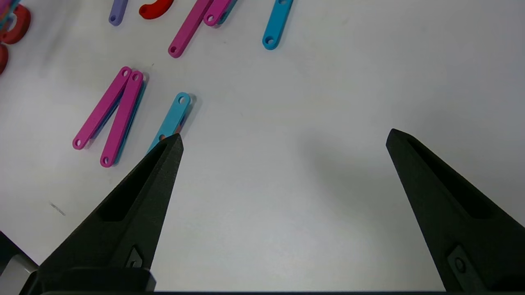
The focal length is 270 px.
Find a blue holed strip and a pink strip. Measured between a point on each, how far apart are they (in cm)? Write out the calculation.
Blue holed strip: pixel (177, 111), depth ≈ 31.2 cm
Pink strip: pixel (117, 85), depth ≈ 34.9 cm
Difference in the image plane ≈ 10.0 cm
Depth difference = 34.9 − 31.2 = 3.7 cm
Straight-line distance = √(difference in the image plane² + depth difference²) = √(10.0² + 3.7²) = 10.7 cm
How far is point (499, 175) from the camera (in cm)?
22.1
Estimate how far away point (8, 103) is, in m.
0.429
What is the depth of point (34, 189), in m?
0.376
